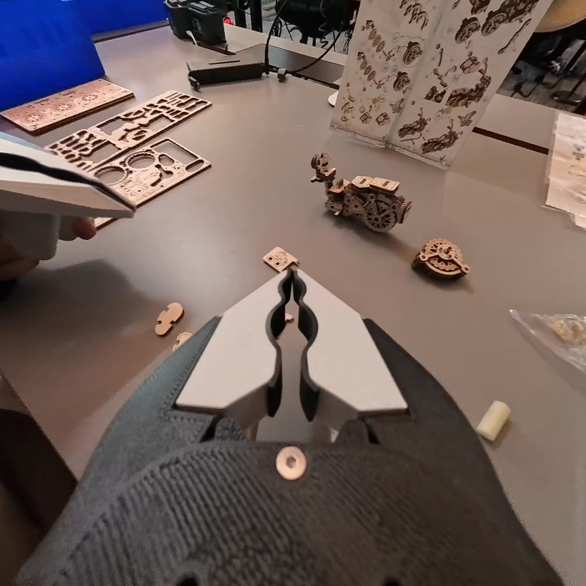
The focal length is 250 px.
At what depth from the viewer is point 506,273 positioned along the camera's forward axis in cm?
23.1

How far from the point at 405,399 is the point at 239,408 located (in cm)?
4.4

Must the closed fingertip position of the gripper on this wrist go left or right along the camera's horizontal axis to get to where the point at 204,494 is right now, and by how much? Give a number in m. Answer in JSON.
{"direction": "left", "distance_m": 0.016}

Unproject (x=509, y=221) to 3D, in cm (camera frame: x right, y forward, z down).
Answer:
(23.7, 27.0, -7.8)

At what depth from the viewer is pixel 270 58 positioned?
0.53 metres

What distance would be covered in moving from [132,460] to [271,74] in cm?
63.4

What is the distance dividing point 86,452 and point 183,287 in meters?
0.13

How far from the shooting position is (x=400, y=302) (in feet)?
0.70

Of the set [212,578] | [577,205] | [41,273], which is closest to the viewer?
[212,578]

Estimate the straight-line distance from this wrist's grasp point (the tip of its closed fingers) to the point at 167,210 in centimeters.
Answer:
19.6

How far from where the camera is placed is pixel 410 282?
22.4cm

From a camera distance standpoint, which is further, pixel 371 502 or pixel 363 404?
pixel 363 404

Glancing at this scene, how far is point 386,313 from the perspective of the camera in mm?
206

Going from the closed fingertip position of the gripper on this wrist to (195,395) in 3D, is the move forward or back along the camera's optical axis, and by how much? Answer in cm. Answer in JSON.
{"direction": "back", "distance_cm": 8.6}

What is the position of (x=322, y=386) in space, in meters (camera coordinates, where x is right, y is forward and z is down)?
(0.008, 0.069, 0.026)

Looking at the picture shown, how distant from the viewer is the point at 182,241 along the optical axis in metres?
0.25

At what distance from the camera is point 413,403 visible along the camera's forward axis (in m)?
0.07

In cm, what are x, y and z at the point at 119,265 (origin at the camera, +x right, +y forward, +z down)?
(-16.1, 22.8, -2.6)

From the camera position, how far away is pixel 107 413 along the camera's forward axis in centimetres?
16.2

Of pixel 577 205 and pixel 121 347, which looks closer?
pixel 121 347

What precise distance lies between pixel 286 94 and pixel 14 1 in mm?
384

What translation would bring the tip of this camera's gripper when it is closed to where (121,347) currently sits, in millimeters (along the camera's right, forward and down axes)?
(-130, 34, 56)

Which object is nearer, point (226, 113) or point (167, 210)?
point (167, 210)

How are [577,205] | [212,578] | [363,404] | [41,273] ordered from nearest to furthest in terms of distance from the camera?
[212,578]
[363,404]
[41,273]
[577,205]

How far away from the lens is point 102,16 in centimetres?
58.7

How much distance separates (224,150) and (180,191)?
0.10 metres

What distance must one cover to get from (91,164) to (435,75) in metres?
0.42
